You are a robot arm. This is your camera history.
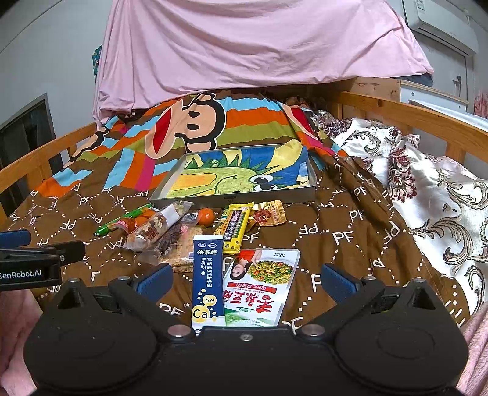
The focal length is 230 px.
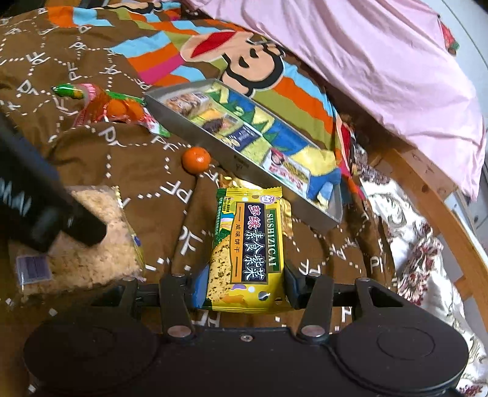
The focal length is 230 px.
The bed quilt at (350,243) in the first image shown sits 0.28 metres from the camera.
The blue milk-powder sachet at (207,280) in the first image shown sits 0.28 metres from the camera.
